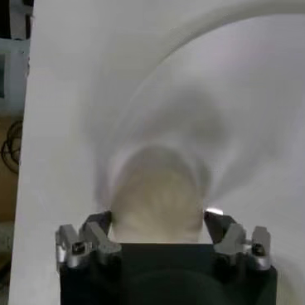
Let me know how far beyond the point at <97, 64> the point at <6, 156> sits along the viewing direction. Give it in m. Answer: 0.752 meters
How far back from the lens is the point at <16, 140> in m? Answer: 1.006 meters
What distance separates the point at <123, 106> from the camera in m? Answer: 0.258 meters
